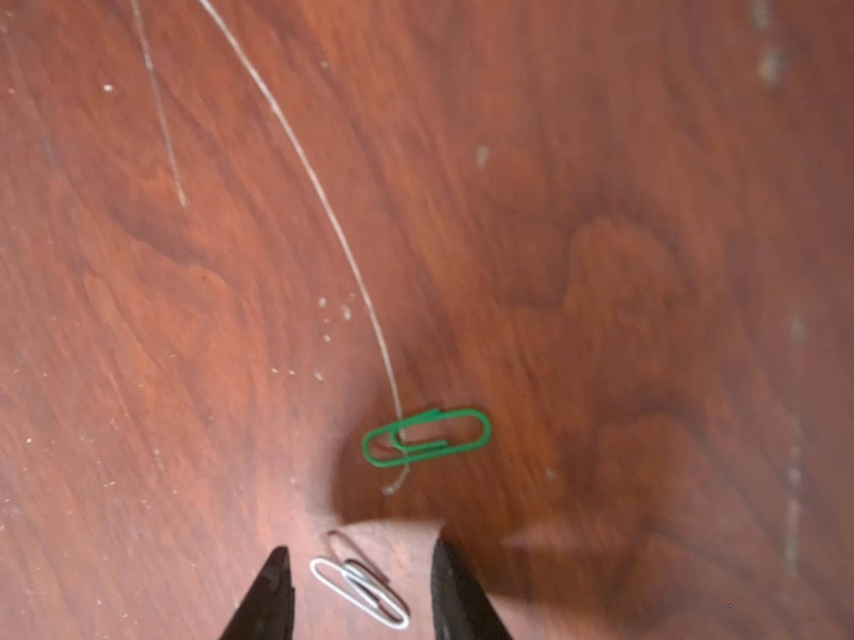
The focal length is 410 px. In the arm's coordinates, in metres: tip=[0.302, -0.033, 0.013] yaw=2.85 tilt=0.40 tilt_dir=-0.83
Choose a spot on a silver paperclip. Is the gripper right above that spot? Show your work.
Silver paperclip: pixel (359, 590)
Going straight down, the gripper lands at: (378, 552)
Offset right in the image ≈ -0.005 m
Offset up in the image ≈ -0.013 m
Image right, in the arm's axes = (cos(yaw), sin(yaw)) = (cos(2.85), sin(2.85)) = (-0.958, 0.287)
Image up, in the arm's axes = (-sin(yaw), cos(yaw)) = (-0.287, -0.958)
Move = offset right × image right + offset up × image up = -0.005 × (-0.958, 0.287) + (-0.013) × (-0.287, -0.958) = (0.009, 0.011) m
Goal = tip + move = (0.302, -0.033) + (0.009, 0.011) = (0.311, -0.022) m
Length of the move = √(0.009² + 0.011²) = 0.014 m
Lined up (within 0.02 m)? 0.014 < 0.02, so yes
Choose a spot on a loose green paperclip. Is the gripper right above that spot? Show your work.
Loose green paperclip: pixel (426, 436)
Going straight down, the gripper lands at: (378, 552)
Offset right in the image ≈ 0.010 m
Offset up in the image ≈ 0.031 m
Image right, in the arm's axes = (cos(yaw), sin(yaw)) = (cos(2.85), sin(2.85)) = (-0.958, 0.287)
Image up, in the arm's axes = (-sin(yaw), cos(yaw)) = (-0.287, -0.958)
Move = offset right × image right + offset up × image up = 0.010 × (-0.958, 0.287) + 0.031 × (-0.287, -0.958) = (-0.018, -0.027) m
Goal = tip + move = (0.302, -0.033) + (-0.018, -0.027) = (0.284, -0.060) m
Length of the move = √((-0.018)² + (-0.027)²) = 0.032 m
Lined up (within 0.02 m)? 0.032 ≥ 0.02, so no
